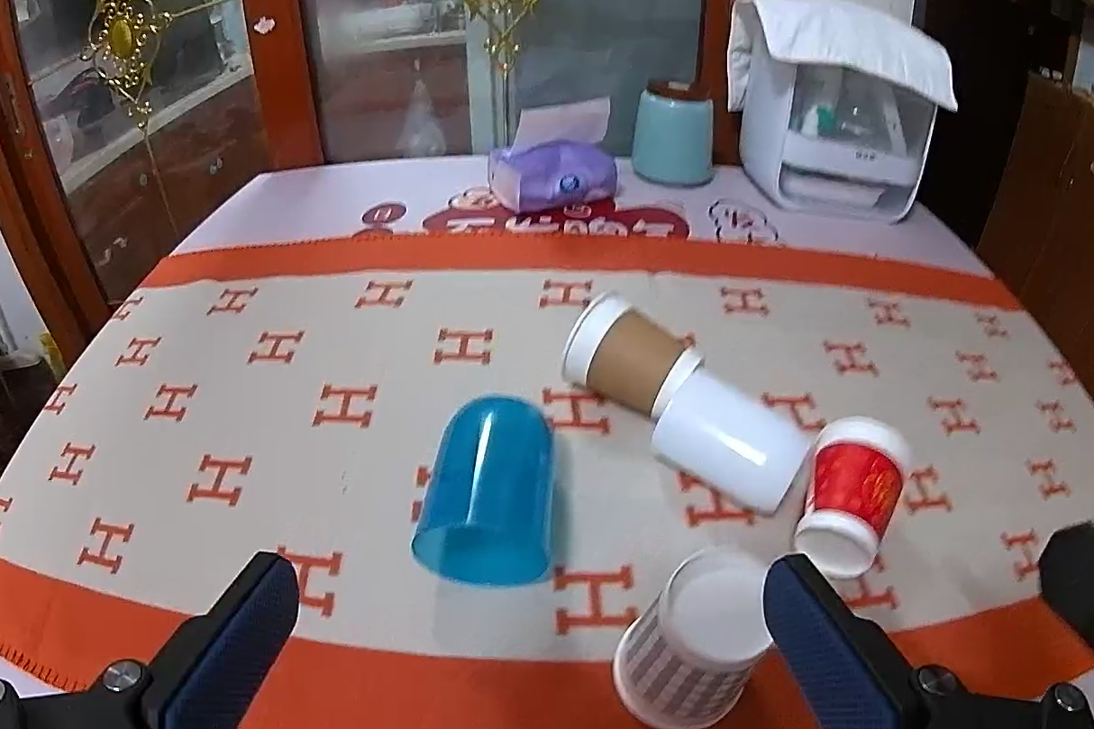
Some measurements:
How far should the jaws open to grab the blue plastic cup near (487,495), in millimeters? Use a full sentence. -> The estimated width of the blue plastic cup near (487,495) is 69 mm.
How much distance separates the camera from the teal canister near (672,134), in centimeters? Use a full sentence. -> Measured from the camera, the teal canister near (672,134) is 63.7 cm away.
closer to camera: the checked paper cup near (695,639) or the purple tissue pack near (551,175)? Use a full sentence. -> Depth-wise, of the checked paper cup near (695,639) and the purple tissue pack near (551,175), the nearer is the checked paper cup.
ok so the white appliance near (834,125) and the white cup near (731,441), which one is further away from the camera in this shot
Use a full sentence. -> Between the white appliance near (834,125) and the white cup near (731,441), the one lying at greater depth is the white appliance.
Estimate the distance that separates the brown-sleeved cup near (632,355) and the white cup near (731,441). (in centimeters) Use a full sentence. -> The distance from the brown-sleeved cup near (632,355) to the white cup near (731,441) is 9.0 cm.
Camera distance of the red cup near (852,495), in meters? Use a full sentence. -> In this image, the depth of the red cup near (852,495) is roughly 0.270 m.
